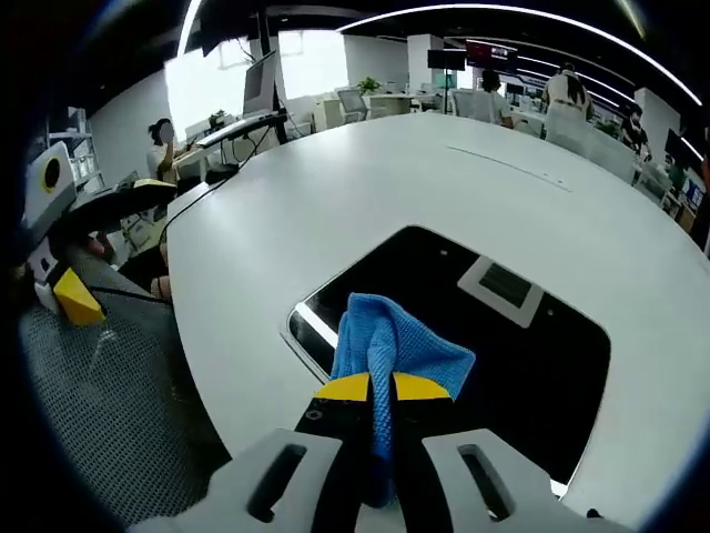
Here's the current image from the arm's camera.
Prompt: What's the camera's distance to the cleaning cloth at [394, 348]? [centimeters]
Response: ~12.0 cm.

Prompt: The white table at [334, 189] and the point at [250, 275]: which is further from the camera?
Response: The white table at [334, 189].

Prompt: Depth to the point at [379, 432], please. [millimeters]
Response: ~75 mm.

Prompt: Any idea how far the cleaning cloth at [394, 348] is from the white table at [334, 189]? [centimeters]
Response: ~26.4 cm.

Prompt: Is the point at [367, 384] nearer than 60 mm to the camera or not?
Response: Nope.

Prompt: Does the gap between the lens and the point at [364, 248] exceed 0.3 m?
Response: Nope.

